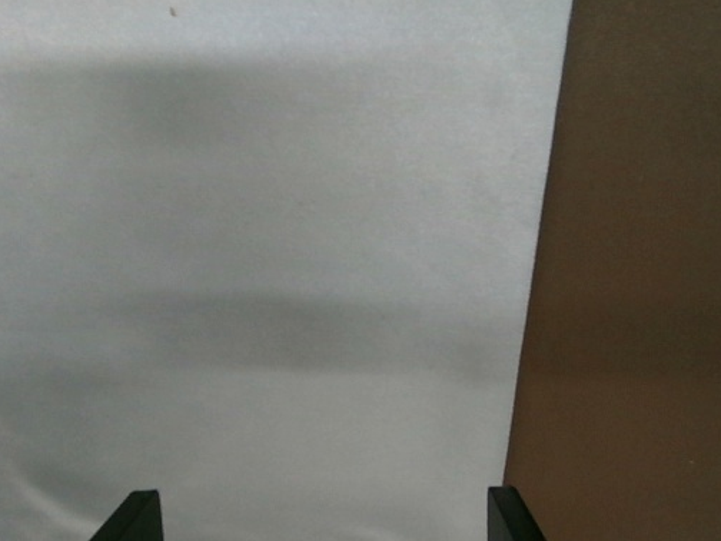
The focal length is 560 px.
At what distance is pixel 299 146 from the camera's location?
0.758 feet

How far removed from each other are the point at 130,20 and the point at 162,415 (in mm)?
183

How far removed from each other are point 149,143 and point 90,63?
0.123 feet

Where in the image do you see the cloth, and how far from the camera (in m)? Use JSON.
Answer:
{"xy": [259, 234], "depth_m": 0.245}

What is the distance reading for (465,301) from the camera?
0.809 ft

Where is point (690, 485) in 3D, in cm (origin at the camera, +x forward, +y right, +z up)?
(26.7, 16.4, -10.7)

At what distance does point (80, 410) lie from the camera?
0.928ft

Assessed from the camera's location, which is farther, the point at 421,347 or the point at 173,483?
the point at 173,483

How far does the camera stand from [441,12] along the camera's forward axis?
0.210 metres

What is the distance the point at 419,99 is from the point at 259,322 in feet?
0.399

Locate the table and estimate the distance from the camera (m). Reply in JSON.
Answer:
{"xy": [675, 306], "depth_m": 0.239}

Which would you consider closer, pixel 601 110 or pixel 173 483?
pixel 601 110

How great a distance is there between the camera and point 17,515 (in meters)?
0.309

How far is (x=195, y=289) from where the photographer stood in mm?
256

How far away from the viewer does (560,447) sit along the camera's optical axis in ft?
0.875

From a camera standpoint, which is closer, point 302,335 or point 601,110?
point 601,110

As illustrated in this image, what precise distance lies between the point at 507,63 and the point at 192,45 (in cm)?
12.3

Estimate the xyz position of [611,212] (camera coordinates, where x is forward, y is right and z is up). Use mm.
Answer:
(229, 104, 24)

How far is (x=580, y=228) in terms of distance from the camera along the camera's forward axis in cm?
23.2
